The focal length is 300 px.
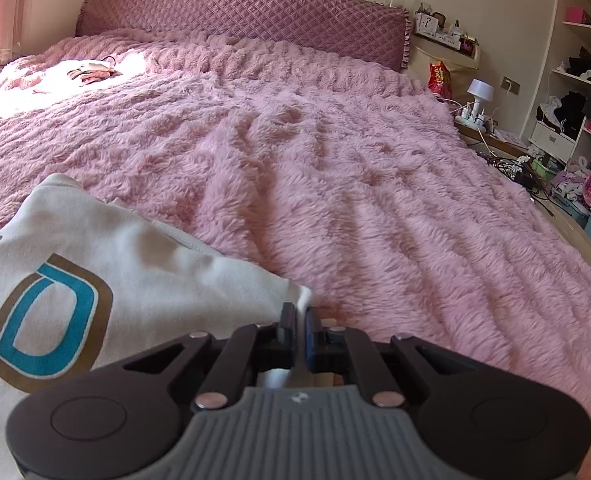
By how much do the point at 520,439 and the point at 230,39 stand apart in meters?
1.531

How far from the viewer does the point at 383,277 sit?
0.686 ft

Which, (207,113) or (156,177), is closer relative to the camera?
(156,177)

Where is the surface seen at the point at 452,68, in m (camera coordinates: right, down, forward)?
(0.838, -0.925, 1.268)

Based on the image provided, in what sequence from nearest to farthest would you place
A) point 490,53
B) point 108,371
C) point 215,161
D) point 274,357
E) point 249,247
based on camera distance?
1. point 108,371
2. point 274,357
3. point 249,247
4. point 215,161
5. point 490,53

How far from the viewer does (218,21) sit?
4.089 feet

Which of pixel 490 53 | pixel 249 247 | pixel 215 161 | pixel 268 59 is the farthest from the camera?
pixel 490 53

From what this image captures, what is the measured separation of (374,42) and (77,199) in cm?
158.6

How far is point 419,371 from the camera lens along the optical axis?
66 mm

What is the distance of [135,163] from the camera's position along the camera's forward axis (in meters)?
0.309

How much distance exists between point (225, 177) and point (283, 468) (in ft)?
0.897

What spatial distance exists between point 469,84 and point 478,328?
172.5 centimetres

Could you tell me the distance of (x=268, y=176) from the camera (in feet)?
1.024

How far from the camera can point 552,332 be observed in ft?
0.562

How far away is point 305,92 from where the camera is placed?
89.0 centimetres

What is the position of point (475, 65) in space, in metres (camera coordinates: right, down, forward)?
(1.039, -1.018, 1.310)

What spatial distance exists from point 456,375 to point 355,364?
0.026 meters

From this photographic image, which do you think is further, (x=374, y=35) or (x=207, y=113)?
(x=374, y=35)

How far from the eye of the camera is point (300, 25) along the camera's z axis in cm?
125.9

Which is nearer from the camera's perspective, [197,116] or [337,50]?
[197,116]

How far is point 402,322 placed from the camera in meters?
0.175

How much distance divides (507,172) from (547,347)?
34.17 inches

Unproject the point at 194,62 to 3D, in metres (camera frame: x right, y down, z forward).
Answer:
(-0.400, -0.701, 1.002)
